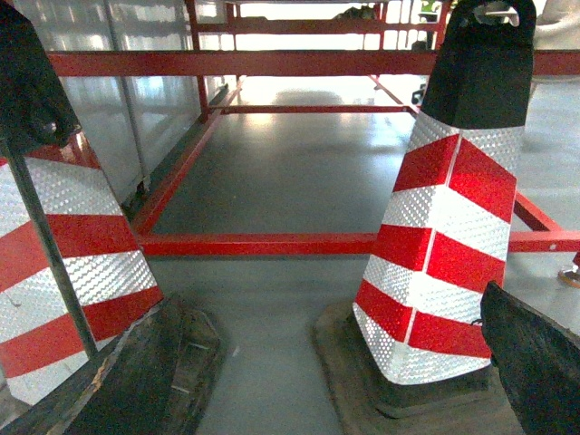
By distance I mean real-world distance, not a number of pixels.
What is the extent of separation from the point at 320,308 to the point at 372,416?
29.2 centimetres

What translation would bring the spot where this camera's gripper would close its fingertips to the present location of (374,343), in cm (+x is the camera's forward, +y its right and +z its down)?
(52.5, 12.1, 17.9)

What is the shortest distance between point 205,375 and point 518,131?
61.9 centimetres

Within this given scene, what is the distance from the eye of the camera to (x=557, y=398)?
76mm

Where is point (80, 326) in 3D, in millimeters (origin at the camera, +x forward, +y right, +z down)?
(445, -267, 123)

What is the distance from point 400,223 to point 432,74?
0.209m

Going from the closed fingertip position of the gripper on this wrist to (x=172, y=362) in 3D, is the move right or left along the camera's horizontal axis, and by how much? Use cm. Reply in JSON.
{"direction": "left", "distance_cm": 3.9}

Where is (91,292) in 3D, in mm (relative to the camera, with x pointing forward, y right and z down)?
(469, -267, 85)

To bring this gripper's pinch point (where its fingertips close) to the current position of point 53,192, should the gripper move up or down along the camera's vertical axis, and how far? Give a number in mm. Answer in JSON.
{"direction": "up", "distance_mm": 61}

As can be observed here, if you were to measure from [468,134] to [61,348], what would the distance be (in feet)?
1.866

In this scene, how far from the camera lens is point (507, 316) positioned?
9.1 centimetres

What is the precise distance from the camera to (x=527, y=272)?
0.996 metres

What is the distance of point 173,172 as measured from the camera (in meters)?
1.240

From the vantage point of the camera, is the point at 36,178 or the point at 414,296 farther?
the point at 414,296

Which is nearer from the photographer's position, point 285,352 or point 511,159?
point 511,159

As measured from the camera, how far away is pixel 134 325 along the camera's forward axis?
0.089 m

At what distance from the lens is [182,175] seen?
1.258 meters

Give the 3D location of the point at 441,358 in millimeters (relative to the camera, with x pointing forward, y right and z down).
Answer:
(577, 226, 210)

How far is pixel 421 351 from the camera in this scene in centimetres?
56.2

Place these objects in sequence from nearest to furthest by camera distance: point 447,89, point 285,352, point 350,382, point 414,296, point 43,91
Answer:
point 43,91 < point 447,89 < point 414,296 < point 350,382 < point 285,352

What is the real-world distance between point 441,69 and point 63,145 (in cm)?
46.1

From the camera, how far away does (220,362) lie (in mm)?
728

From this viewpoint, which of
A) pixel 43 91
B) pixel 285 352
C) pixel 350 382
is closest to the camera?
pixel 43 91

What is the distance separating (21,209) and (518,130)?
577 mm

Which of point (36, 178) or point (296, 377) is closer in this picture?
point (36, 178)

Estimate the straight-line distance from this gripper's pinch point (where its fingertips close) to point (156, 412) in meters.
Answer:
0.049

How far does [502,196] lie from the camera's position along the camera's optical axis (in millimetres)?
477
